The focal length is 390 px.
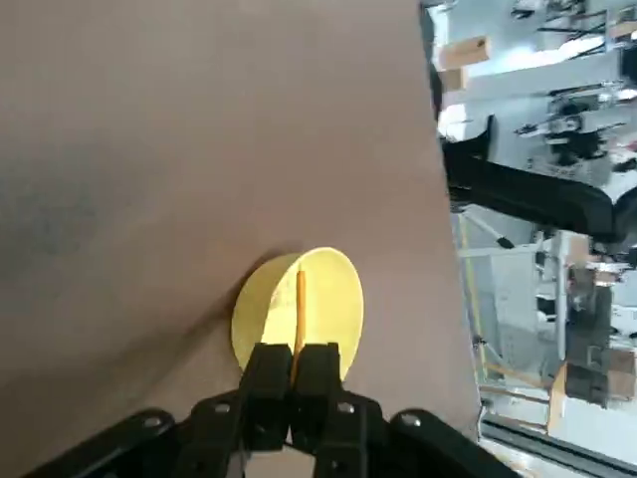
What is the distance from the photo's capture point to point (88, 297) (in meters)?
0.199

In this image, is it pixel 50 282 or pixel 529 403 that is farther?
pixel 529 403

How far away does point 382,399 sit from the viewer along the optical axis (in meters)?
0.470

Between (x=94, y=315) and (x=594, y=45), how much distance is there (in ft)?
17.597

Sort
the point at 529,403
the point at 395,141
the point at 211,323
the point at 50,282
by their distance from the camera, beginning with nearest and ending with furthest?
the point at 50,282 → the point at 211,323 → the point at 395,141 → the point at 529,403

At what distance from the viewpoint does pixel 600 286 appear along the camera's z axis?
2.302 m

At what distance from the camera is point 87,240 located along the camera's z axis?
19.7 cm

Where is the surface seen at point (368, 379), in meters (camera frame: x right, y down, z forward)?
(0.054, 0.156, 0.439)

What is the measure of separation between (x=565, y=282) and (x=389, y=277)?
7.199 feet

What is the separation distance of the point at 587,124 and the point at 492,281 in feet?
3.695

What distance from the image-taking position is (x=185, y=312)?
0.246 m

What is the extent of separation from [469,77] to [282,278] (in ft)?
6.496

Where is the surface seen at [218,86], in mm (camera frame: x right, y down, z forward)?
(-69, -104, 255)

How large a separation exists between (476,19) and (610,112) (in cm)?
115.2

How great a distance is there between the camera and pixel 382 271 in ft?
1.471

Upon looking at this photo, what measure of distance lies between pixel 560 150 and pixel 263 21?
5.574 m

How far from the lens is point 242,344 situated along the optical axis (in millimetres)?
260

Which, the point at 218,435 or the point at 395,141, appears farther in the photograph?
the point at 395,141

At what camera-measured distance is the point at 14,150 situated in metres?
0.171

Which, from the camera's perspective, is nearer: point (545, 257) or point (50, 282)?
point (50, 282)

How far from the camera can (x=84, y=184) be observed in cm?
19.5

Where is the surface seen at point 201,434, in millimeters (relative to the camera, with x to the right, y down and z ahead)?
(-28, 45, 90)

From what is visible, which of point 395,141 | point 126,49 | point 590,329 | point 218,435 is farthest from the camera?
point 590,329
